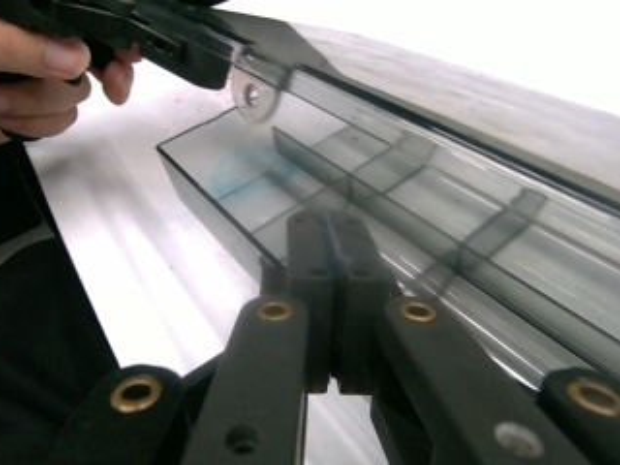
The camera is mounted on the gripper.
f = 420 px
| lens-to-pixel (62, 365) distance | 0.248 meters |
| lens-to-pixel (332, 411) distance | 0.140 meters |
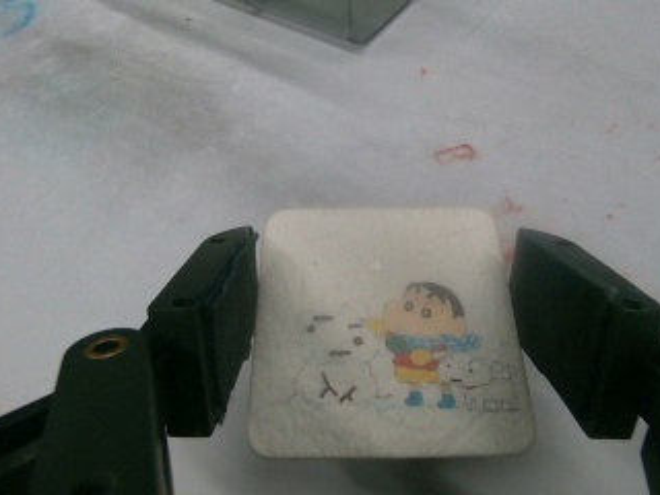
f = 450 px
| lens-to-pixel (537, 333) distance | 0.085 meters |
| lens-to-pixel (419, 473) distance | 0.105 meters |
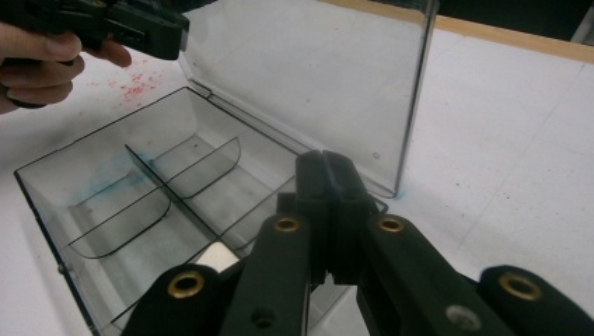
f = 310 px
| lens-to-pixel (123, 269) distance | 0.178 meters |
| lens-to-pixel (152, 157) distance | 0.249 meters |
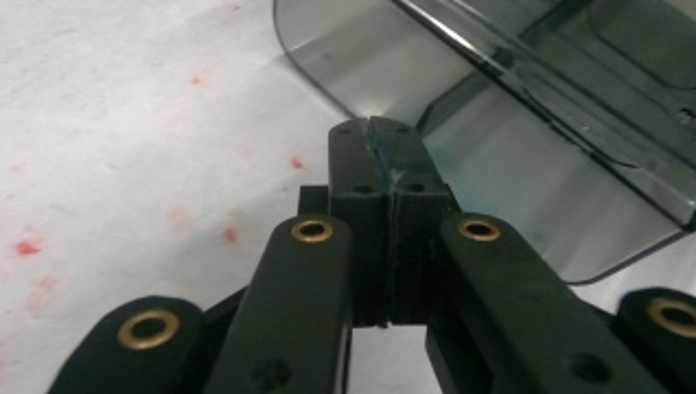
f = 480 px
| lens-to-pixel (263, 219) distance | 0.126 meters |
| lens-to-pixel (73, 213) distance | 0.115 meters |
